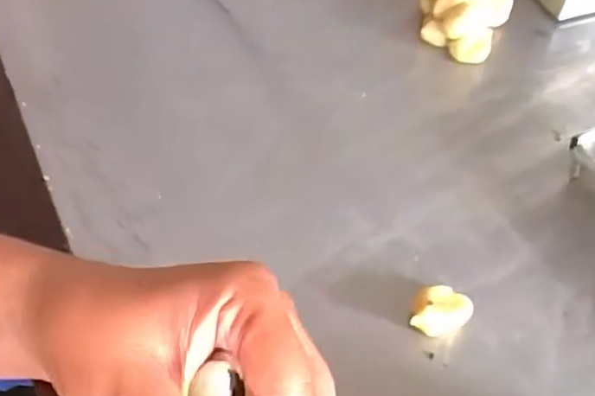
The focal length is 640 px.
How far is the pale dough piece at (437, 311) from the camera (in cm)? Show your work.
Opposite edges: (411, 311), (473, 311)
Real span ~ 2.9 cm
Span in pixels = 473 - 411 = 62 px
Depth = focal length * real span / span in pixels = 640 * 2.9 / 62 = 29.9 cm
